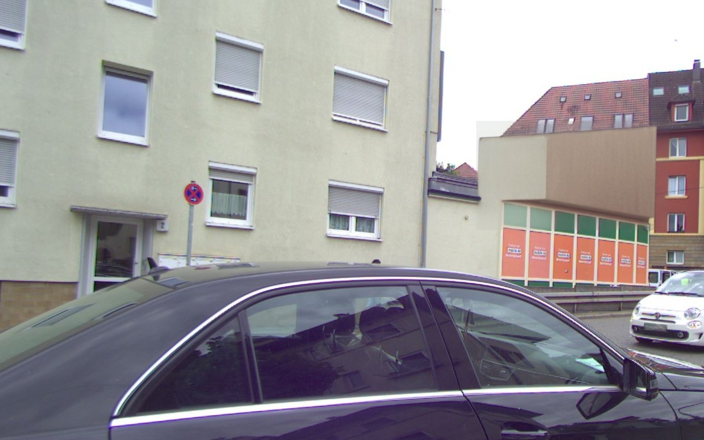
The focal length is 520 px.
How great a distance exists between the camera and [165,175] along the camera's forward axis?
12086mm

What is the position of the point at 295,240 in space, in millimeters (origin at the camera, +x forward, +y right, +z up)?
(13281, -1376, -515)

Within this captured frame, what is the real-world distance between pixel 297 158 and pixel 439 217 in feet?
14.9

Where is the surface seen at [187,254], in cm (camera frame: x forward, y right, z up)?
(1207, -359, -75)

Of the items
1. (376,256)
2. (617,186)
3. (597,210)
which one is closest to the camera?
(376,256)

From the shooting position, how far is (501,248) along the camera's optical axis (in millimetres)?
16254

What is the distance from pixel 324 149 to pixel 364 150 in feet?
3.79

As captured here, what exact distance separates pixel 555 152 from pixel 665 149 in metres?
9.66

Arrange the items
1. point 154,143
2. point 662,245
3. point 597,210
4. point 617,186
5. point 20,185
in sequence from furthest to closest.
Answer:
point 617,186
point 662,245
point 597,210
point 154,143
point 20,185

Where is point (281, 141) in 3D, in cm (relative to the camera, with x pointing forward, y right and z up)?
(1328, -169, 182)

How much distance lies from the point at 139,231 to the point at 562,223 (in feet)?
43.1

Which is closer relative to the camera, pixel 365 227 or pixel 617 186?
pixel 365 227

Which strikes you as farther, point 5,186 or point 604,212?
point 604,212

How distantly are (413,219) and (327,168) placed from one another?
9.46 feet

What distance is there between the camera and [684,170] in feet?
144

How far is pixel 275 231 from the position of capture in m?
13.1

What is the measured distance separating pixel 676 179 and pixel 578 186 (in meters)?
8.44

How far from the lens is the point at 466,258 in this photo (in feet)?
51.4

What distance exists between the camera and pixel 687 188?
143ft

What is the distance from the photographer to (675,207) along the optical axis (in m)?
43.8

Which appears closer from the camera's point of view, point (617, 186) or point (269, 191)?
point (269, 191)

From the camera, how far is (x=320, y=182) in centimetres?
1370

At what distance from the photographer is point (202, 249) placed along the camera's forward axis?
40.4ft
